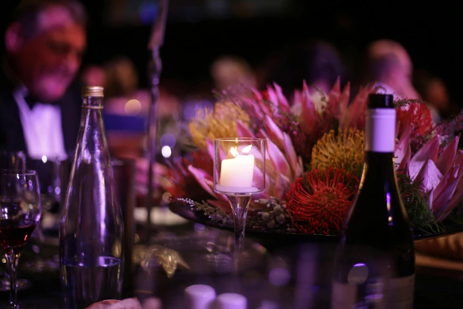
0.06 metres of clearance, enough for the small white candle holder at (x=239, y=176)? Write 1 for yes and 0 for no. 0
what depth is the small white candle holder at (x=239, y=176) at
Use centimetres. 115.5 centimetres
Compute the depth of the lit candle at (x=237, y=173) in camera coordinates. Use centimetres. 115.5 centimetres
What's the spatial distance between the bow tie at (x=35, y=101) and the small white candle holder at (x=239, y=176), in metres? 1.246 metres
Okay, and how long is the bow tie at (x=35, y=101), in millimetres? 105 millimetres
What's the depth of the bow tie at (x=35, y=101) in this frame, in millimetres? 2209 millimetres
